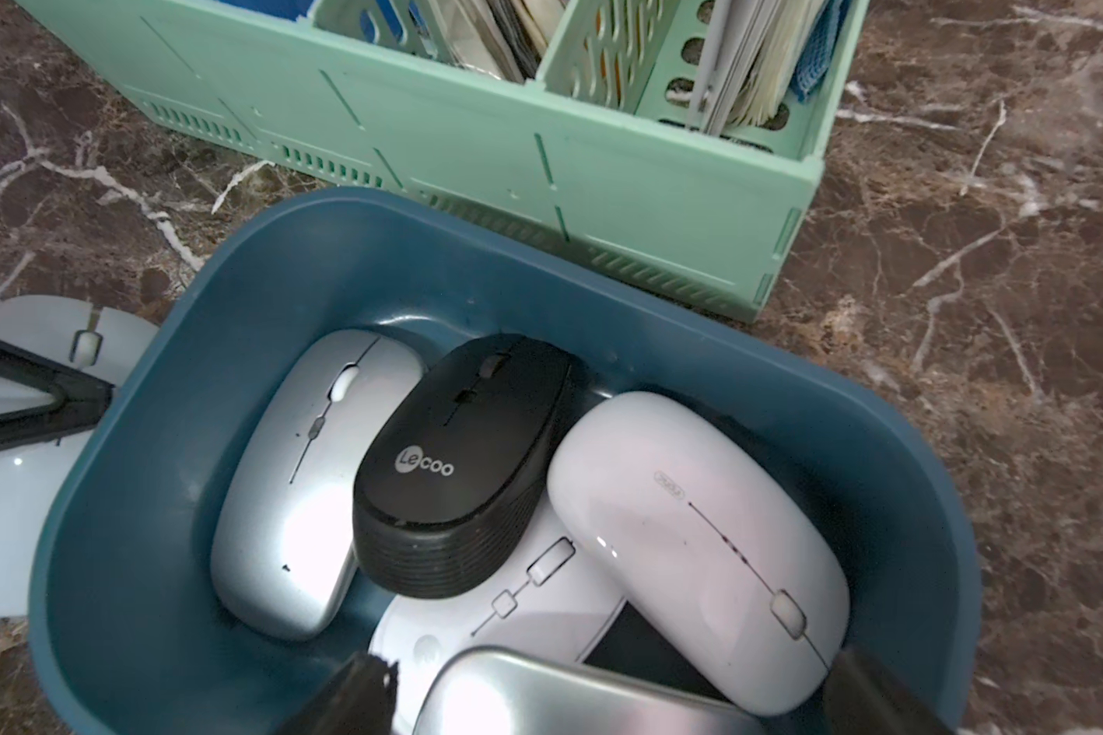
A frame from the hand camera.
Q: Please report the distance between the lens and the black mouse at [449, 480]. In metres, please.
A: 0.160m
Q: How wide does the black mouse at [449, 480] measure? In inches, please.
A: 2.2in
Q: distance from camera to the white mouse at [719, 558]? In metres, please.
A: 0.159m
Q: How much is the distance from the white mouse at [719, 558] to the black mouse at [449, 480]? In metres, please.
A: 0.085m
